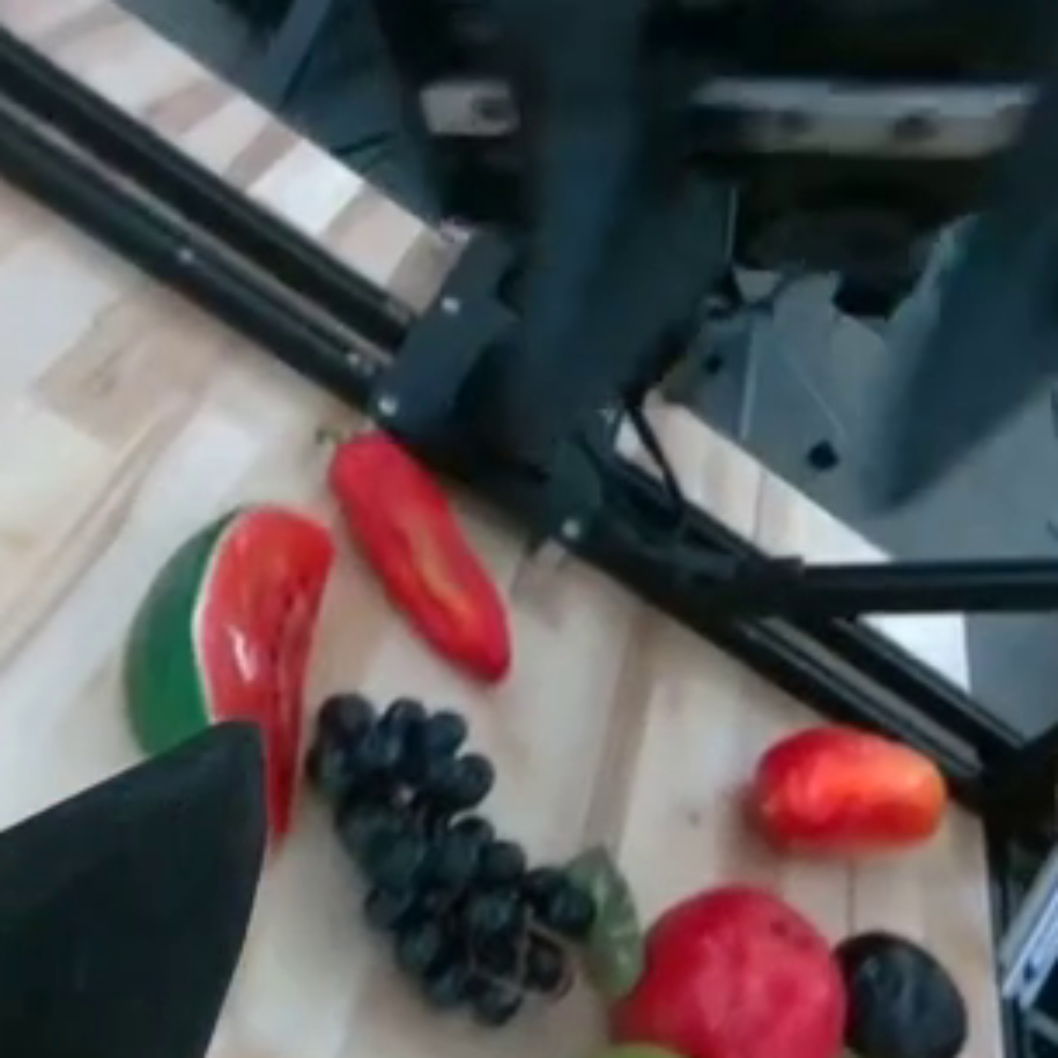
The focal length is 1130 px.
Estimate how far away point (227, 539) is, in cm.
40.7
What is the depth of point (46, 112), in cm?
54.2
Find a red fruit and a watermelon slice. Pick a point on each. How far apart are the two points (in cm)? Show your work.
Red fruit: at (733, 1000), depth ≈ 39.1 cm
Watermelon slice: at (230, 608), depth ≈ 39.8 cm
Gap in the image plane ≈ 22.4 cm
Depth gap = 39.8 - 39.1 = 0.7 cm
Total distance = sqrt(gap in the image plane^2 + depth gap^2) = sqrt(22.4^2 + 0.7^2) = 22.4 cm
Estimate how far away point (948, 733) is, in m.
0.669
